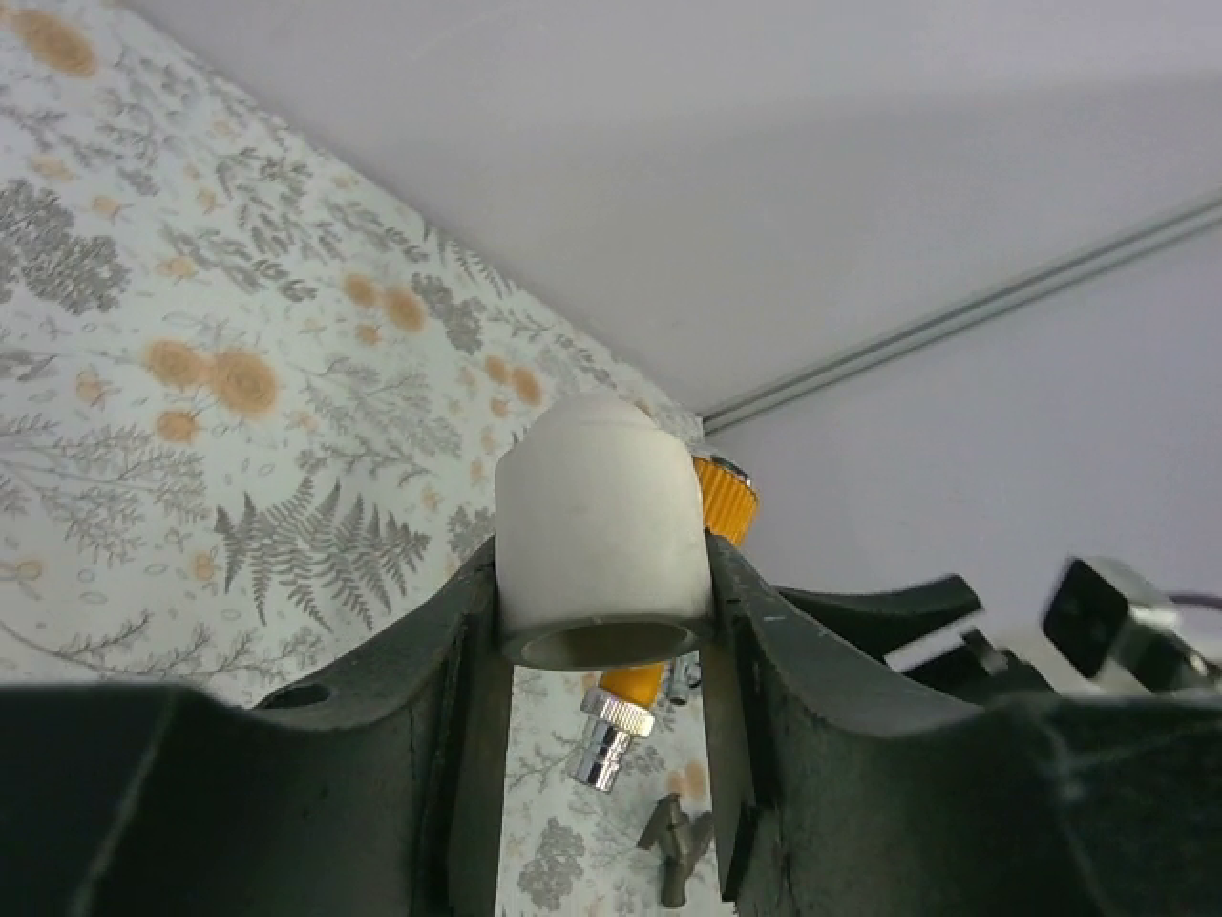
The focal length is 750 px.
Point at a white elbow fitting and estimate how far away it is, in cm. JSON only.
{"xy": [604, 587], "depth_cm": 11.4}
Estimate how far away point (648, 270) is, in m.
0.779
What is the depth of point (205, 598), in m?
0.395
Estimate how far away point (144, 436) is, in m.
0.397
